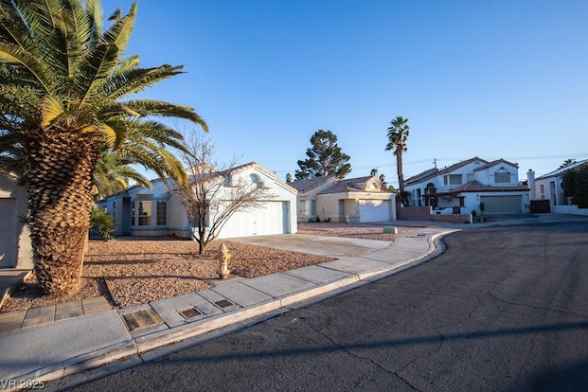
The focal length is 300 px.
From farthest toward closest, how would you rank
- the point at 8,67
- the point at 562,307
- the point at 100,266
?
the point at 100,266
the point at 8,67
the point at 562,307

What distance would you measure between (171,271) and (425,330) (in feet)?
22.5

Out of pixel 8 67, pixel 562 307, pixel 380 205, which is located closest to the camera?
pixel 562 307

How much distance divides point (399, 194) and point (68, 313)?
36.6 metres

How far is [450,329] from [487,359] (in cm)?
85

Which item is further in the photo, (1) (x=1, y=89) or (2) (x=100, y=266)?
(2) (x=100, y=266)

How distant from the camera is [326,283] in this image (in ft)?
24.3

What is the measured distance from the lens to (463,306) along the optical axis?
5.71m

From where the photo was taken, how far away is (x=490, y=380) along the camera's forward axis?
11.2 feet

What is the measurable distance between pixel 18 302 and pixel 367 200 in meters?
28.2

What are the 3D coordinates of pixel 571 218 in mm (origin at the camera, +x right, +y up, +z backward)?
(25233, -2026, -27560)

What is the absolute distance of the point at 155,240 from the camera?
17.4 metres

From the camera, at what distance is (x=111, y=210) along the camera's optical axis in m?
23.3

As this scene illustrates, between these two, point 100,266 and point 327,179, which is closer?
point 100,266

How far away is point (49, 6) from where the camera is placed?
6.05 m

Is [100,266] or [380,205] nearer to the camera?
[100,266]

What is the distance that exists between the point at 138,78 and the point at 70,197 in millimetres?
3024

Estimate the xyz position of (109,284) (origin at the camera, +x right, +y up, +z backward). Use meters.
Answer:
(-4.53, -2.17, -7.48)

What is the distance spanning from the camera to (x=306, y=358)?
406 cm

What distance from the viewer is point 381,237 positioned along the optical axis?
16649 mm

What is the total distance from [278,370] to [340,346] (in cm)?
102

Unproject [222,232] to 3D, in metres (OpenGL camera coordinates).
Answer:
(-4.22, -2.17, -18.10)

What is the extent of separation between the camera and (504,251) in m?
11.5
